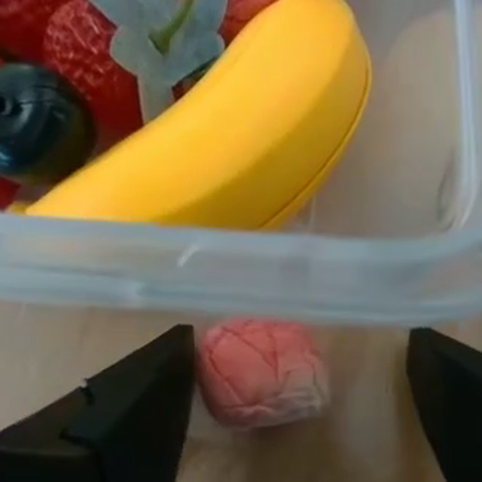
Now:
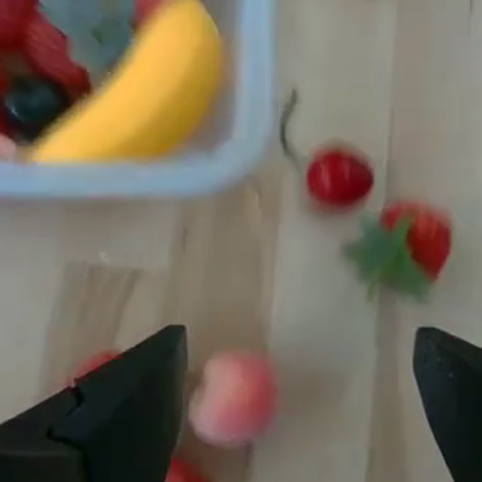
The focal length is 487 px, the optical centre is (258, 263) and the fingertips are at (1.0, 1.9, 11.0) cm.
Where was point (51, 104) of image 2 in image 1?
[57, 133]
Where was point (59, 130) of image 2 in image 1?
[71, 179]
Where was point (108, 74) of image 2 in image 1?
[176, 101]
